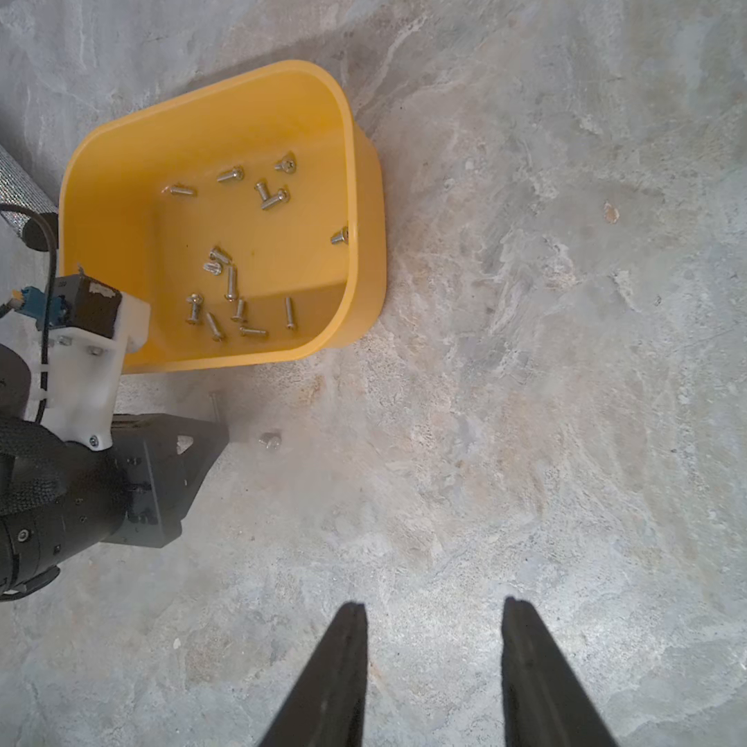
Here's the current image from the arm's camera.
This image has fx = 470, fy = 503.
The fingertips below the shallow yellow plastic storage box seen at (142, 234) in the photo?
Yes.
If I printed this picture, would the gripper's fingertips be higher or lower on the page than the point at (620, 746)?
The gripper's fingertips are higher in the picture.
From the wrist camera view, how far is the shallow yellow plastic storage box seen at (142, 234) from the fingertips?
The shallow yellow plastic storage box is 42.2cm away.
